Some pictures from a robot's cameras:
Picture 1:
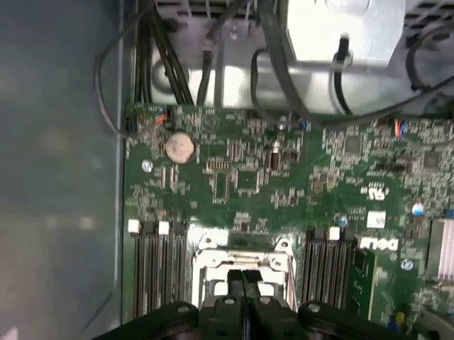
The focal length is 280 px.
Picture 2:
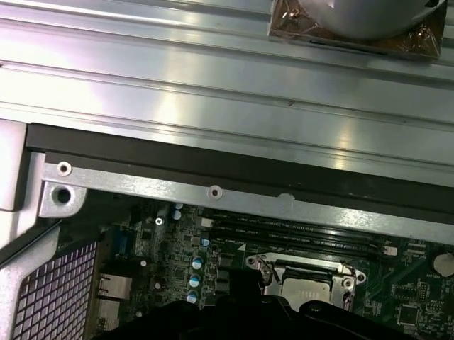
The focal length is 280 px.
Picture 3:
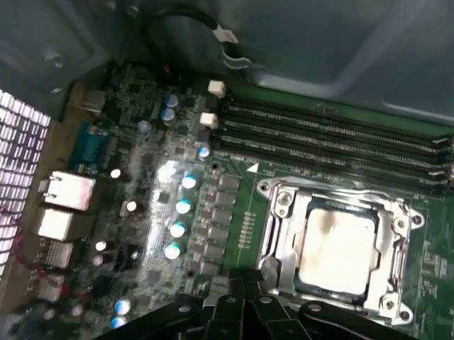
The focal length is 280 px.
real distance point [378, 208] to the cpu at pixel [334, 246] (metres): 0.036
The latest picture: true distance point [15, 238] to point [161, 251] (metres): 0.073
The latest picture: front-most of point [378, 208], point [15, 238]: point [15, 238]
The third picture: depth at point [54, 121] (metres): 0.146
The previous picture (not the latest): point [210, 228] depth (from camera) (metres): 0.236
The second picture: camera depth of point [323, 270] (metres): 0.236
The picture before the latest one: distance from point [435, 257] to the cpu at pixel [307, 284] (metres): 0.111
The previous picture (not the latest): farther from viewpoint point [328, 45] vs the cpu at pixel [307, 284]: point [328, 45]
